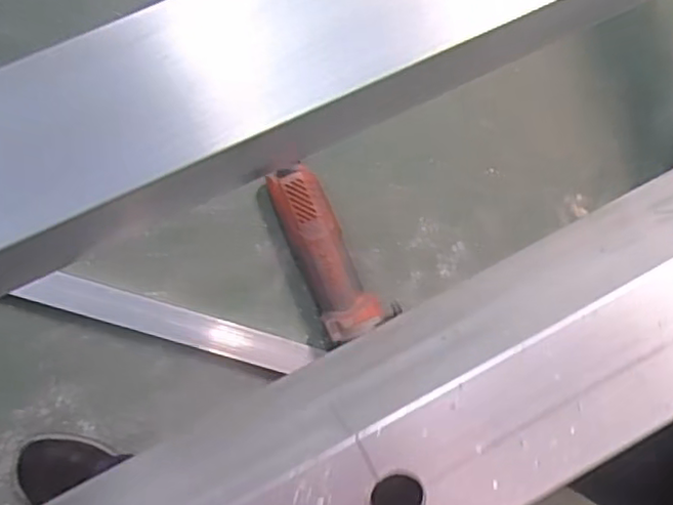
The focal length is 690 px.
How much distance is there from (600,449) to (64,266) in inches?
28.48

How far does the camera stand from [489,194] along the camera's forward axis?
36.22 inches

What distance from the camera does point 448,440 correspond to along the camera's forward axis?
0.742 ft

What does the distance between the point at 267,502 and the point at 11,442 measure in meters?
0.754

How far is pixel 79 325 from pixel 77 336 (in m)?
0.015

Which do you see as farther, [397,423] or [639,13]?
[639,13]

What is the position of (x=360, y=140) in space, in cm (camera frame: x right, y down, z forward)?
(3.0, -14.2, 87.7)

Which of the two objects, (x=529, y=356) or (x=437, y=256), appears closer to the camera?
(x=529, y=356)

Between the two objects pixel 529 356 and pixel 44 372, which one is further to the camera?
pixel 44 372

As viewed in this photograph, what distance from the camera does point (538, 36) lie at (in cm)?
92.6

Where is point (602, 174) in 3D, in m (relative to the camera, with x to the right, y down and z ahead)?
(0.374, -0.109, 0.971)

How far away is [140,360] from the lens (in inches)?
34.36

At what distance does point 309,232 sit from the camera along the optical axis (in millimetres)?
831

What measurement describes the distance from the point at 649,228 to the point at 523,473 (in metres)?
0.126

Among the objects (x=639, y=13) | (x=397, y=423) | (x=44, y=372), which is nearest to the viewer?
(x=397, y=423)

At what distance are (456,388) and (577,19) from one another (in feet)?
2.786

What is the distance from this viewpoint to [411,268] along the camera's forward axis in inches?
35.63

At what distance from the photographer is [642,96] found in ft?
3.228

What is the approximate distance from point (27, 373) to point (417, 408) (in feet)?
2.436

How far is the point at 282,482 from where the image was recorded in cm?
21.8

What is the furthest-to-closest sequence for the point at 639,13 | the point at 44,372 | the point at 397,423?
the point at 639,13
the point at 44,372
the point at 397,423

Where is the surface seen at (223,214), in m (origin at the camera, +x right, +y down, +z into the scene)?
(-0.143, -0.048, 0.874)

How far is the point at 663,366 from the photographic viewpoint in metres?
0.240
